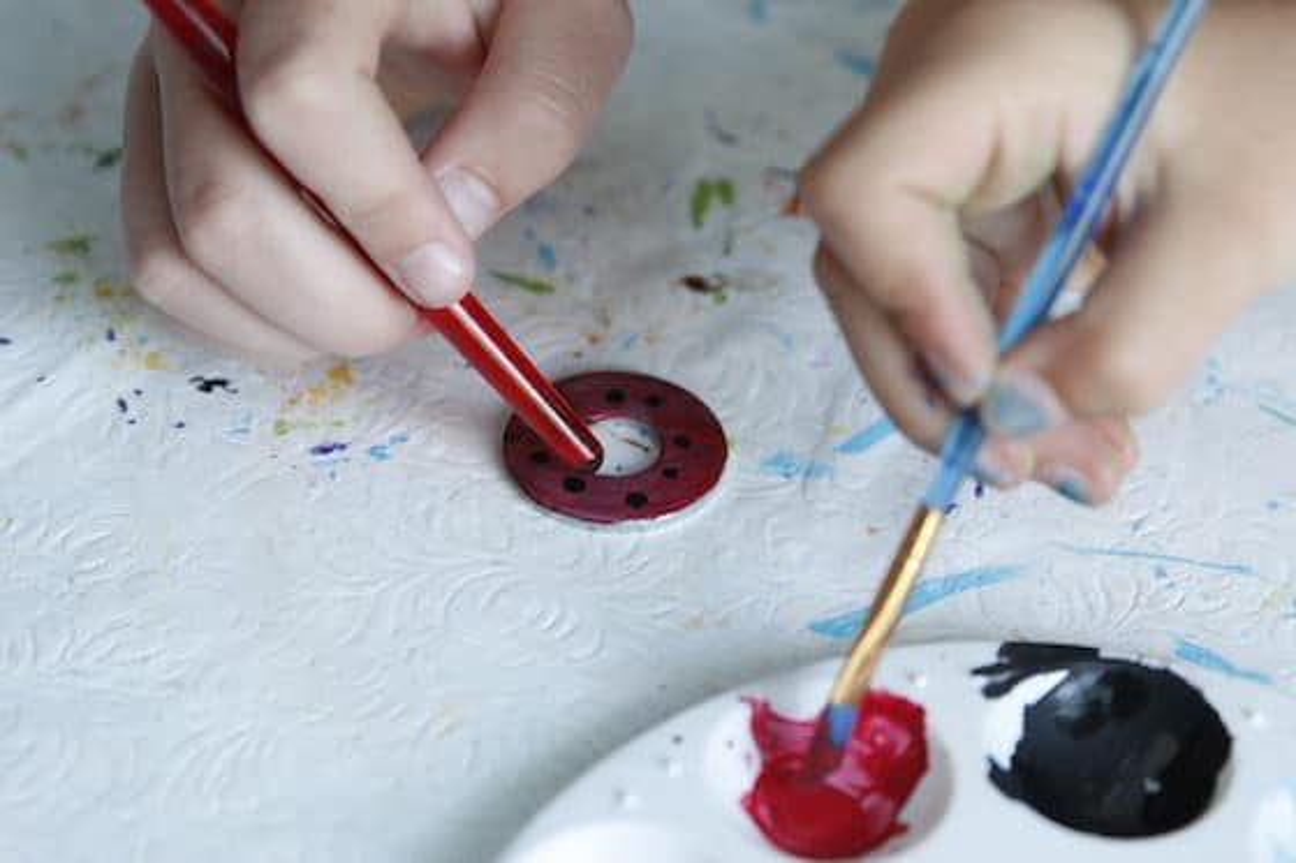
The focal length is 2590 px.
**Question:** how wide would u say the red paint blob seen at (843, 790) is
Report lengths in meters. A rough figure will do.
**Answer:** 0.03

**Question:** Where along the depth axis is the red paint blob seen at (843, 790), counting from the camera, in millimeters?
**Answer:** 385

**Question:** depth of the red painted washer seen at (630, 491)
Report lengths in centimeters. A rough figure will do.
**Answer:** 43

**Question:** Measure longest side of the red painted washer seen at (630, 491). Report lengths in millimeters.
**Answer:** 36

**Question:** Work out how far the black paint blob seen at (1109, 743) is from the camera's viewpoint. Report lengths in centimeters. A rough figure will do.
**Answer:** 39

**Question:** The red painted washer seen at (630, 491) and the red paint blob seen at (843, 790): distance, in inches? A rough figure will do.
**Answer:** 3

